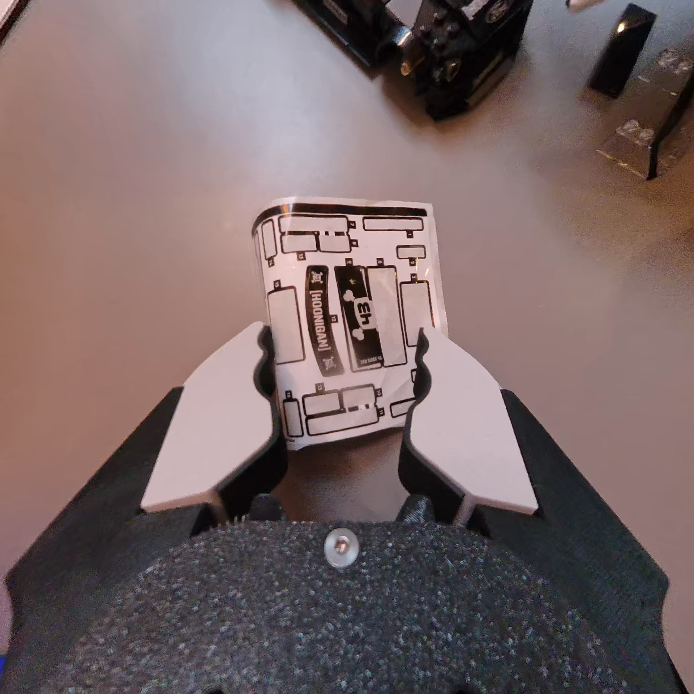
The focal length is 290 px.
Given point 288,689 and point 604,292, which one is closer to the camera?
point 288,689

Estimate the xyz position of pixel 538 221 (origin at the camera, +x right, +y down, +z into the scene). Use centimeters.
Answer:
(9.8, -6.4, 14.9)

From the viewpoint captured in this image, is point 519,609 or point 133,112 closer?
point 519,609

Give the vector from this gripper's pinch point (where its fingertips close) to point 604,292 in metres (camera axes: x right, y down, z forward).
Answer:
(0.132, -0.018, 0.004)

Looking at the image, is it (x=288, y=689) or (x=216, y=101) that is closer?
(x=288, y=689)

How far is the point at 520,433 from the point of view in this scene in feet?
0.248

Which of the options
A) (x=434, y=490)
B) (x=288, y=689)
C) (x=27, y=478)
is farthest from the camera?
(x=27, y=478)

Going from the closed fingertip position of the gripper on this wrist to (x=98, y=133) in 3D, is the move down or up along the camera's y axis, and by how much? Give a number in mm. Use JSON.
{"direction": "up", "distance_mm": 98}

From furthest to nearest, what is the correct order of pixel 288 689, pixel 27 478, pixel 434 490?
pixel 27 478
pixel 434 490
pixel 288 689

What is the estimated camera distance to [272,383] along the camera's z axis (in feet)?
0.352

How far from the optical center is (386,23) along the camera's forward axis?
13.1 cm

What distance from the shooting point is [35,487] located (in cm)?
13.8

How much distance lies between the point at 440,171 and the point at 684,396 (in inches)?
6.55

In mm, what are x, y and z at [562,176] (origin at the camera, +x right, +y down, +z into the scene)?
(111, -88, 150)

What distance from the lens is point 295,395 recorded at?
0.410 feet

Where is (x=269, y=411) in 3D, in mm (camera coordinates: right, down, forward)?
(-21, 18, 80)

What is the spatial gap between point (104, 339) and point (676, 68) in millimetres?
325

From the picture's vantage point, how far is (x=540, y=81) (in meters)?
0.152

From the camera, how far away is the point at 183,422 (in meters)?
0.076

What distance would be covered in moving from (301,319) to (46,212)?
0.466 ft

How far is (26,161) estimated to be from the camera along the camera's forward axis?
146 mm

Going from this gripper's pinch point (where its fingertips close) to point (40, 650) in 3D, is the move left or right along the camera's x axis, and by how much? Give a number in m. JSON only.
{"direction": "left", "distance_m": 0.042}

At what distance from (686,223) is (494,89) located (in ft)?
0.396

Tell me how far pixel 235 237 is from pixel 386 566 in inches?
5.82

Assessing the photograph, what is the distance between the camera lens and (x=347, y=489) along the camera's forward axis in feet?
0.462

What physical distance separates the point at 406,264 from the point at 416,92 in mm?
81

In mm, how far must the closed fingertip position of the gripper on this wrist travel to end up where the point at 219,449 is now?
86
